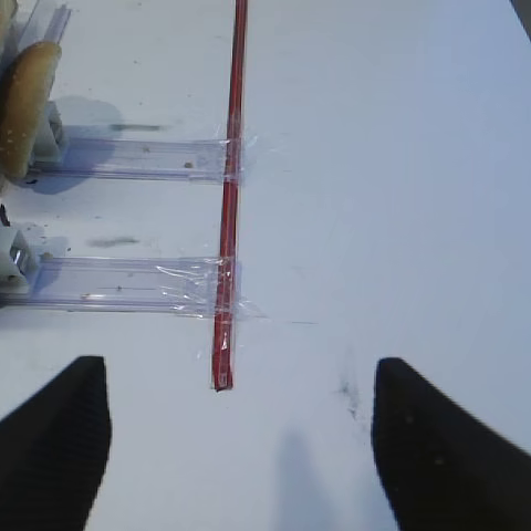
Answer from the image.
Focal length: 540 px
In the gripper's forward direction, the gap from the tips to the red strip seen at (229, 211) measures 25.7 centimetres.
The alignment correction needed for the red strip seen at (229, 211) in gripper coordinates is 0.7 centimetres left and 3.9 centimetres down.
